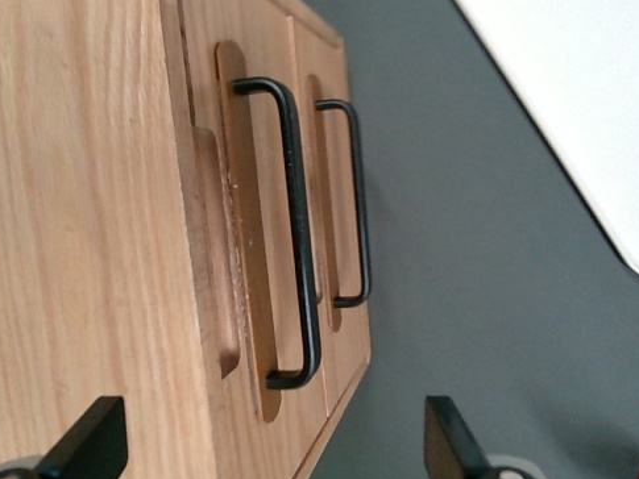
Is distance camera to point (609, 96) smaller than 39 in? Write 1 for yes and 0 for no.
1

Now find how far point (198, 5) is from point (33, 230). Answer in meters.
0.133 m

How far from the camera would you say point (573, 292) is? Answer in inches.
19.4 in

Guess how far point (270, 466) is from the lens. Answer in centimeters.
27.0 cm

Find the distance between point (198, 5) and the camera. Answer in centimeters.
23.1 cm

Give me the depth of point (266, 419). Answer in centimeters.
27.0 cm

